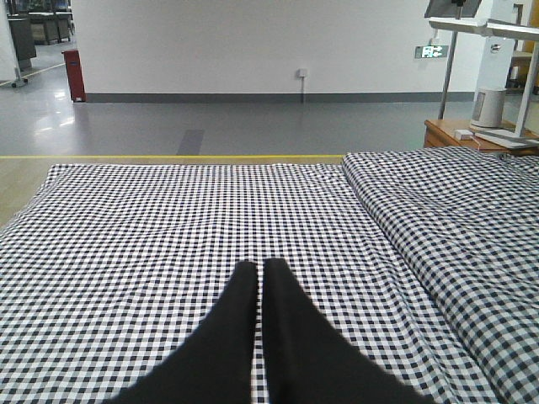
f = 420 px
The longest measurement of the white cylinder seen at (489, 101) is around 0.6 feet.
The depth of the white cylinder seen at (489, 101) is 6.1 feet.
